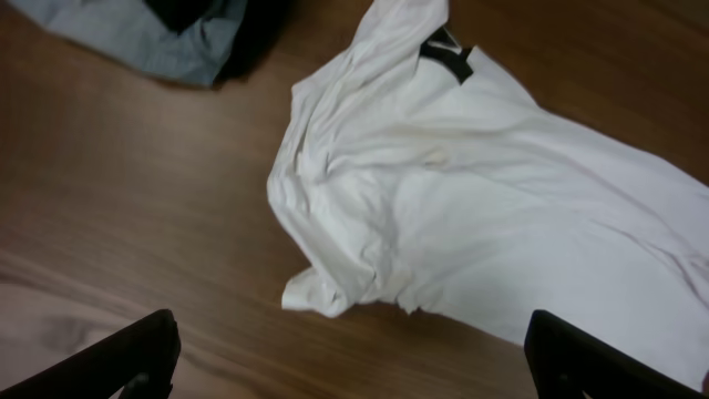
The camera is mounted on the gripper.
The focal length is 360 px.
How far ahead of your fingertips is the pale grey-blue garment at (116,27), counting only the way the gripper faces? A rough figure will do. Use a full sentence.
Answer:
For the fingertips to be even with the pale grey-blue garment at (116,27), the arm must advance 32 centimeters.
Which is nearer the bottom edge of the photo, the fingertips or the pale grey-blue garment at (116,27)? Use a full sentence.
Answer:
The fingertips are closer to the bottom edge than the pale grey-blue garment at (116,27).
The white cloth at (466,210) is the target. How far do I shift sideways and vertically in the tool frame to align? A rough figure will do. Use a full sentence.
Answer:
The alignment correction needed for the white cloth at (466,210) in the gripper's frame is 14 centimeters right and 13 centimeters down.
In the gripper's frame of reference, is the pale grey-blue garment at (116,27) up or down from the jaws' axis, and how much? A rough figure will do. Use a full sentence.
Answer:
In the end effector's frame, the vertical correction needed to align with the pale grey-blue garment at (116,27) is 7 centimeters up.
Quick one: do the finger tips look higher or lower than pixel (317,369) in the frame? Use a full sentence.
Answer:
In the frame, the finger tips appear higher than pixel (317,369).
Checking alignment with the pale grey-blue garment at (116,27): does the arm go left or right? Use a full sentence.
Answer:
Horizontally, the pale grey-blue garment at (116,27) is offset from the gripper to the left.
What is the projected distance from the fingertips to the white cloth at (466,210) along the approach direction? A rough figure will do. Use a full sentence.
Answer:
The forward offset of the white cloth at (466,210) from the gripper's fingertips along the tool axis is 32 centimeters.
